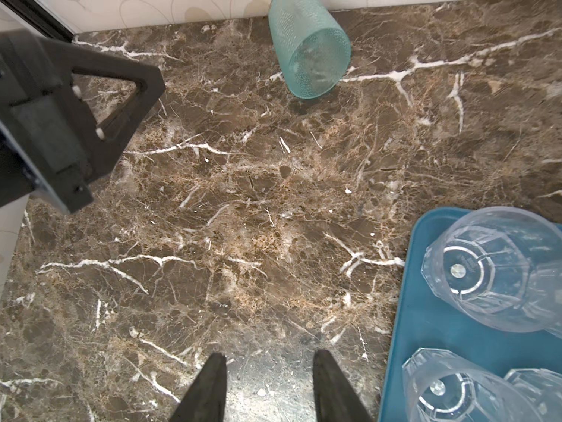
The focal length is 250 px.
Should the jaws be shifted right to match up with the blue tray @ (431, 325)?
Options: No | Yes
Yes
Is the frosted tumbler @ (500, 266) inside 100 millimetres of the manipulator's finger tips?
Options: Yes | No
No
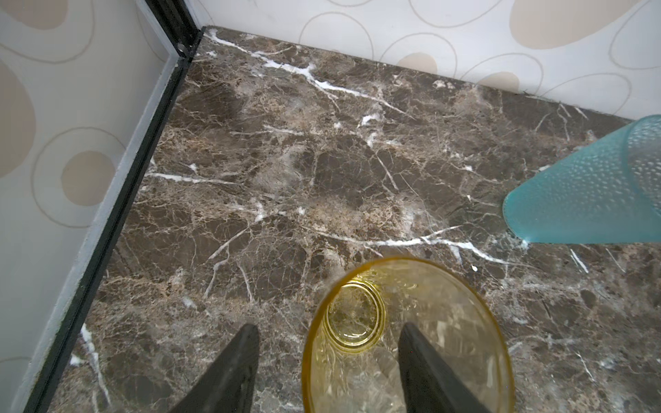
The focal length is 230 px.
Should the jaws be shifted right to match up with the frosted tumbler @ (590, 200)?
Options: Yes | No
Yes
